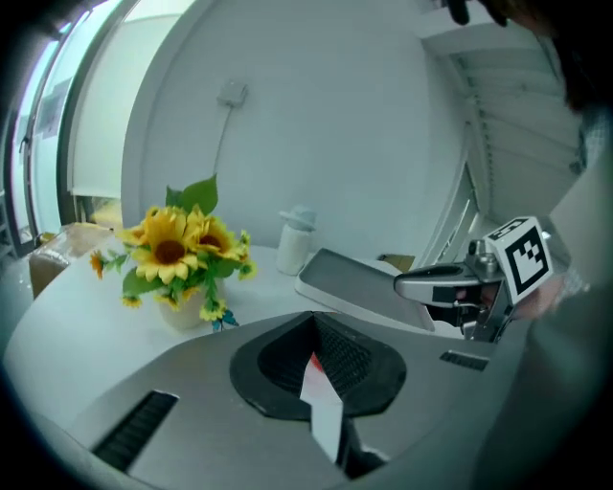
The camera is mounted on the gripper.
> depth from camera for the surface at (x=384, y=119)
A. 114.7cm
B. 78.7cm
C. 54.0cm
C
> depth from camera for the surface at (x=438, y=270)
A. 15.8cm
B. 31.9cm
A
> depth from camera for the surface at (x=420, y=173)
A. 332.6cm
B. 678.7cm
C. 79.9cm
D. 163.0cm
C
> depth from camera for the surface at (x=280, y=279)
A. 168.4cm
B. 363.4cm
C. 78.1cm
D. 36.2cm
D
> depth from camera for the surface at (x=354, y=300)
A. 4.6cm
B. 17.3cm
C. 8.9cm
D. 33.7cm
D
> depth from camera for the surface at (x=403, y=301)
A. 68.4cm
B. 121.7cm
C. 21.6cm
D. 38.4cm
D
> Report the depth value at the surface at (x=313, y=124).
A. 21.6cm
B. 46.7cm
B
